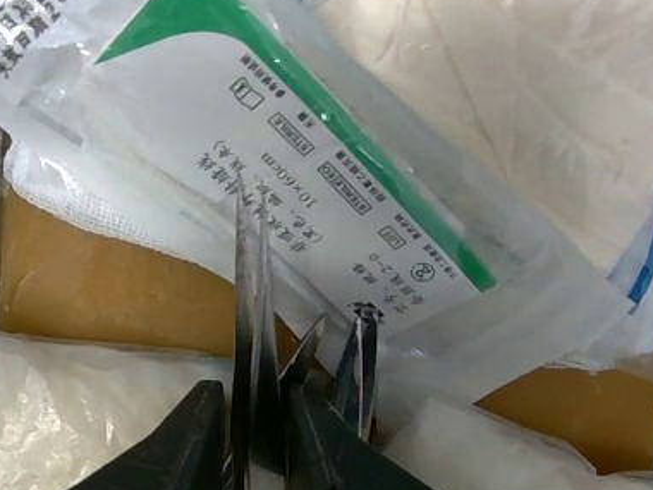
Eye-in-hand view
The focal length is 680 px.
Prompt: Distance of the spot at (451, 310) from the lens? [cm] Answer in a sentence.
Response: Its depth is about 13.5 centimeters.

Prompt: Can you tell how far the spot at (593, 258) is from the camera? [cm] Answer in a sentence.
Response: The spot at (593, 258) sits about 13.0 centimeters away.

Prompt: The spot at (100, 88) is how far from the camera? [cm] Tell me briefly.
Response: Looks like 11.9 centimeters.

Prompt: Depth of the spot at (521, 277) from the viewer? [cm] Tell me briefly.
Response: 13.1 centimeters, roughly.

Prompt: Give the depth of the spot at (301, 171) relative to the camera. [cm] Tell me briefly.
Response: Around 12.4 centimeters.

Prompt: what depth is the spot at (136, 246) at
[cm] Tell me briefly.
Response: Approximately 14.6 centimeters.

